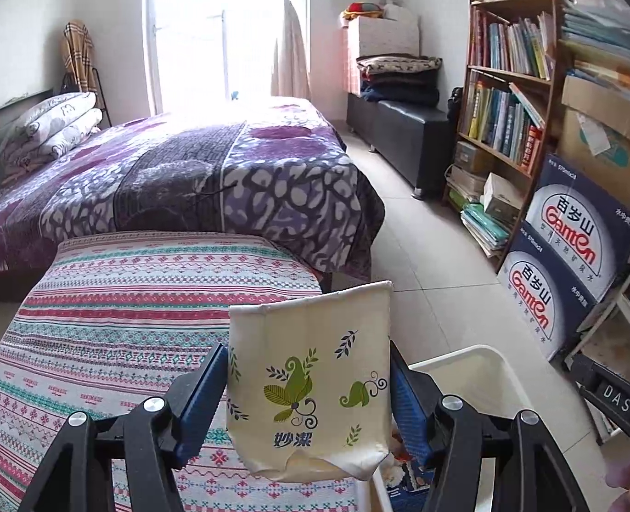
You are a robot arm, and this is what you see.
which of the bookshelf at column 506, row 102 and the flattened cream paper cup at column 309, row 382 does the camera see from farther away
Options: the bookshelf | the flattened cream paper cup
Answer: the bookshelf
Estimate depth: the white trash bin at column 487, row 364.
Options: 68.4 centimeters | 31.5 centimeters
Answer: 31.5 centimeters
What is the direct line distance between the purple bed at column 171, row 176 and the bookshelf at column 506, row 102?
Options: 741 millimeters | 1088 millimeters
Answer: 1088 millimeters
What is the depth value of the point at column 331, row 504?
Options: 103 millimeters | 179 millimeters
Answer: 179 millimeters
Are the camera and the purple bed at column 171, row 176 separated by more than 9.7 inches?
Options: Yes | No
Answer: Yes
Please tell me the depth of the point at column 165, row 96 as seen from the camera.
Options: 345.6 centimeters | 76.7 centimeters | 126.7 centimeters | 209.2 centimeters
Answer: 209.2 centimeters
